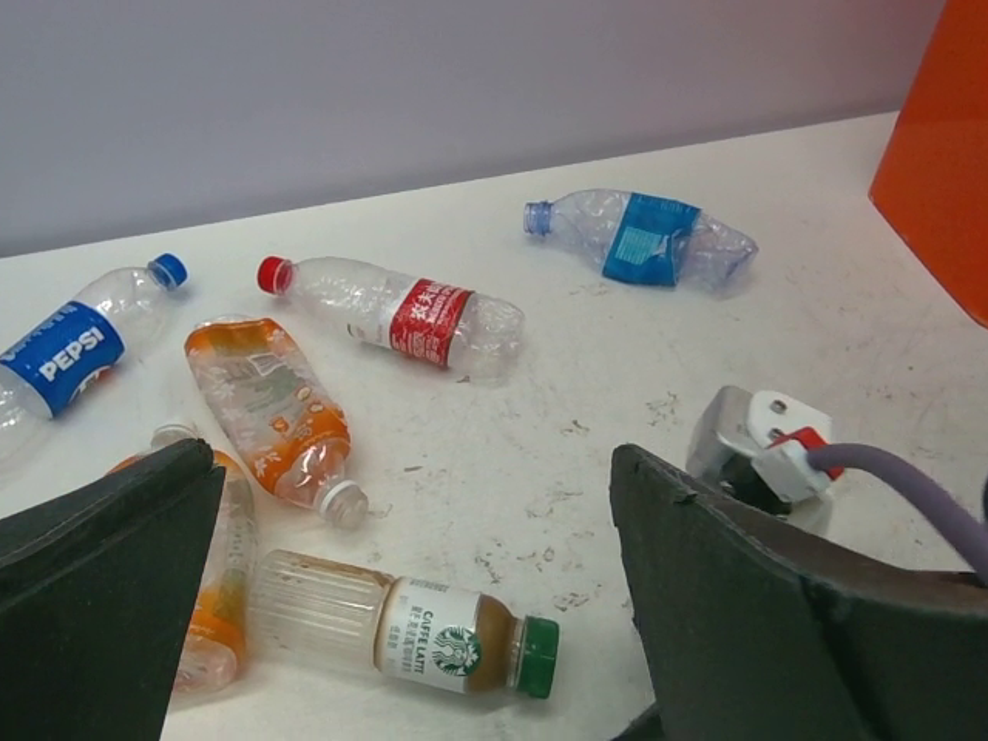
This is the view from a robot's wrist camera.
1. If the blue Pepsi label at (70, 348) were mistakenly moved to exactly where the bottle at (434, 633) is, would it shift to the left or right?
right
2. Which direction, as seen by the camera, would carry the blue Pepsi label at (70, 348) toward the bottle at (434, 633) rather than away from it: right or left?
right
3. Which way should the wrist camera pan, right or left, to bring the blue cap at (165, 266) to the middle of the image?
left
4. If this photo were flipped top-to-bottom, on which side of centre would the blue cap at (165, 266) be: left or right?
left
5. In pixel coordinates with the origin at the top-left and y increasing downward, which has the smaller y value: the blue Pepsi label at (70, 348) or the bottle at (434, 633)?
the blue Pepsi label
